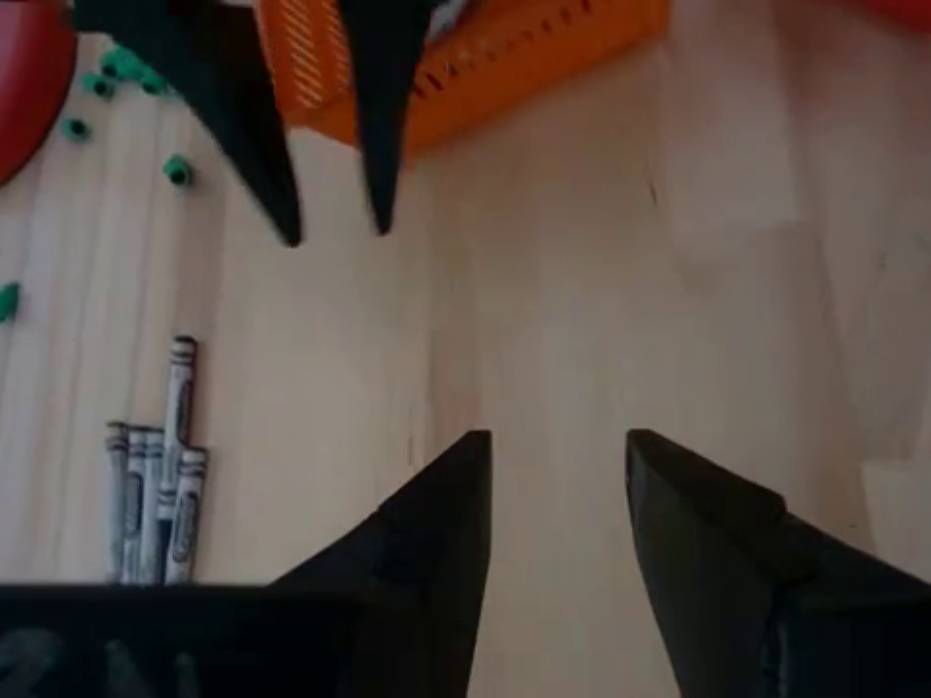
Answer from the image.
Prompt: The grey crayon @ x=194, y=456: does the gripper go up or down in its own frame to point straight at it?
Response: Down.

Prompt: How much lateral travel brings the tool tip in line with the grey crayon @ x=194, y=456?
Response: 0.144 meters to the left.

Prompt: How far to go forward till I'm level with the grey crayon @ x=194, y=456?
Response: Approx. 0.136 meters.

